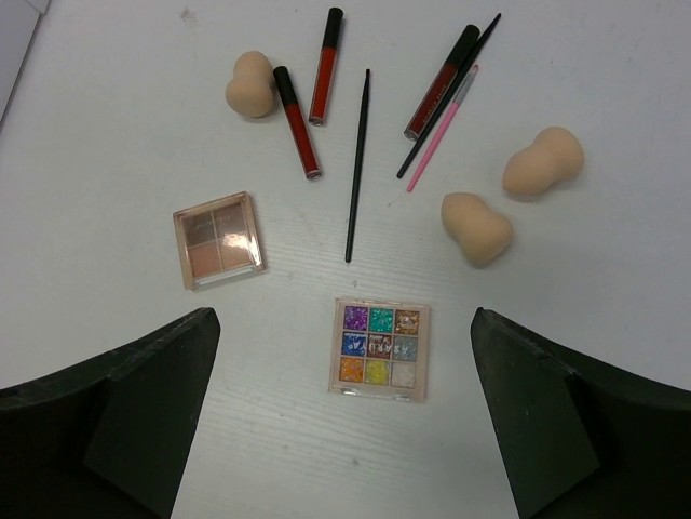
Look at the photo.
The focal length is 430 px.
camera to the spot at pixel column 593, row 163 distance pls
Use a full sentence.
The depth of the spot at pixel column 593, row 163 is 31.3 cm.
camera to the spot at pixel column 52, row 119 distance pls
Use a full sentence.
The depth of the spot at pixel column 52, row 119 is 40.6 cm.
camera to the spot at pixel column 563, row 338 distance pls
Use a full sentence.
The depth of the spot at pixel column 563, row 338 is 29.7 cm.
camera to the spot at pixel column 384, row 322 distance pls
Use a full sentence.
The depth of the spot at pixel column 384, row 322 is 31.8 cm.
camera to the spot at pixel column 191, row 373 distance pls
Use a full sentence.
The depth of the spot at pixel column 191, row 373 is 12.5 cm.
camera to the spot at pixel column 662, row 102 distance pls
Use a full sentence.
The depth of the spot at pixel column 662, row 102 is 31.1 cm.
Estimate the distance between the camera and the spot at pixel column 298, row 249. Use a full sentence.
From the viewpoint of this photo, the spot at pixel column 298, row 249 is 34.1 cm away.
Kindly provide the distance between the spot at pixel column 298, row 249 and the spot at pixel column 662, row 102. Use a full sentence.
The 3D distance between the spot at pixel column 298, row 249 and the spot at pixel column 662, row 102 comes to 29.4 cm.
